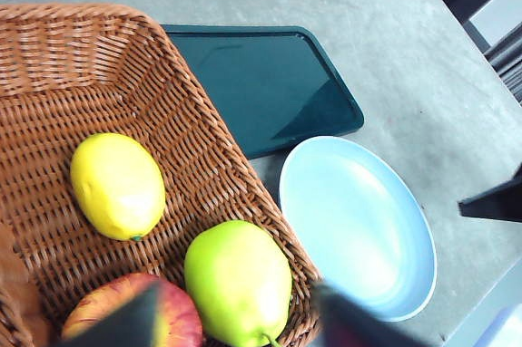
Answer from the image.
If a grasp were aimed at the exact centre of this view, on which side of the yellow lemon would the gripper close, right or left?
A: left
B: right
B: right
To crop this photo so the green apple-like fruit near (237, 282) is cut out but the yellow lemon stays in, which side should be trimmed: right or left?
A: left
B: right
B: right
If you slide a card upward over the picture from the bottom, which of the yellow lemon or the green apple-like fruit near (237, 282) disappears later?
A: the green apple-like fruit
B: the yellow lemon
B: the yellow lemon
